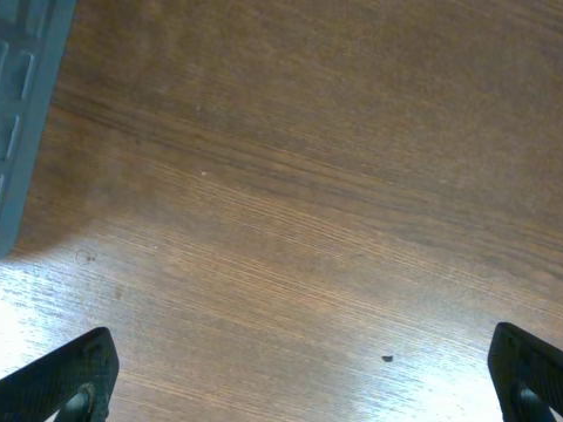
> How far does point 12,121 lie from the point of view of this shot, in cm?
24.0 centimeters
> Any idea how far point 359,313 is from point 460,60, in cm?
20.0 centimeters
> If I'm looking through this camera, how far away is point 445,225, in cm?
27.7 centimeters
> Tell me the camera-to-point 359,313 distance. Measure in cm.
28.6 centimeters
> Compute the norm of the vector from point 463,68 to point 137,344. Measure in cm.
31.7 centimeters
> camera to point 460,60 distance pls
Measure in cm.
26.5 centimeters
